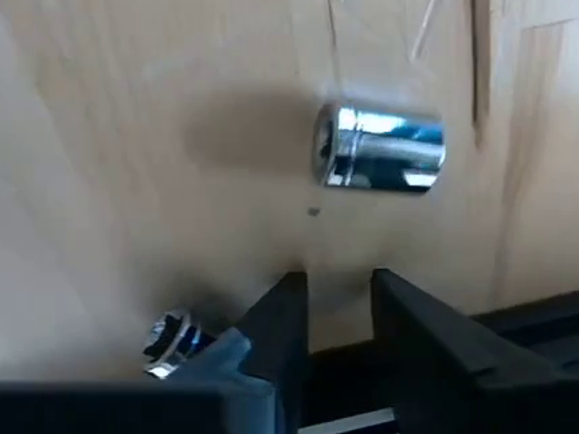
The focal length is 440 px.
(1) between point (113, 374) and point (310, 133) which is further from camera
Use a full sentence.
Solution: Measured from the camera, the farther of point (113, 374) and point (310, 133) is point (113, 374).
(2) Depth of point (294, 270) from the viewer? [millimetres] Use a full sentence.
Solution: The distance between the camera and point (294, 270) comes out to 98 mm.
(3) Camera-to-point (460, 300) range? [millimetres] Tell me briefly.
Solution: Point (460, 300) lies at roughly 111 mm from the camera.
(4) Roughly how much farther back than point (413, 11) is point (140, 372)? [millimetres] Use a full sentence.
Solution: The difference in camera distance, point (140, 372) minus point (413, 11), is 34 mm.
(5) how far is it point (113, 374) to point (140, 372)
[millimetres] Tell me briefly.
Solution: The distance from point (113, 374) to point (140, 372) is 6 mm.
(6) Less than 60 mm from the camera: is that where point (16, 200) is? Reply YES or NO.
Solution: NO.
